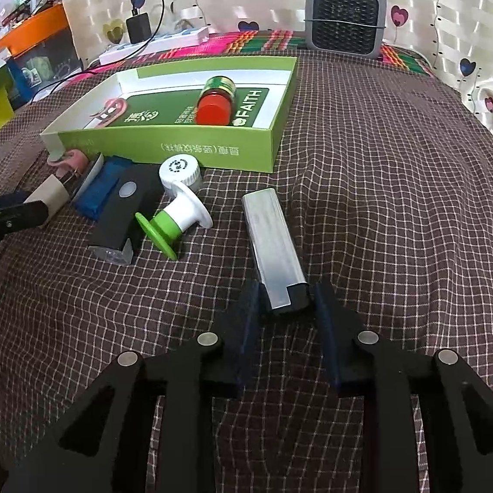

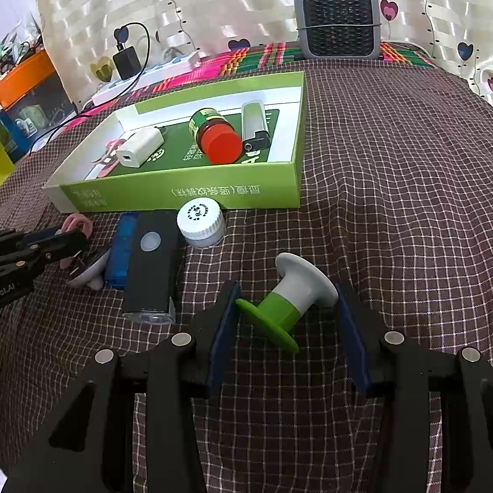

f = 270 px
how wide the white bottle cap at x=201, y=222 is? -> around 2.5 cm
